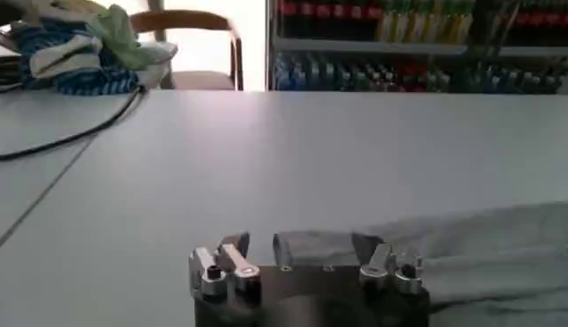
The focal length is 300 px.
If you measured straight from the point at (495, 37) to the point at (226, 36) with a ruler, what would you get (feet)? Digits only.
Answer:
4.5
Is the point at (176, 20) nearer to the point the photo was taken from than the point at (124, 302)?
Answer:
No.
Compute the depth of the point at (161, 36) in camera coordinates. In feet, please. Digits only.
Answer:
5.8
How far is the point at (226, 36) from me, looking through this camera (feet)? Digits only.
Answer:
5.9
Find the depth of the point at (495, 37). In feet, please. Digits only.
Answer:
4.1
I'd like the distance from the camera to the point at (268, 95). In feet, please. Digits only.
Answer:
2.1
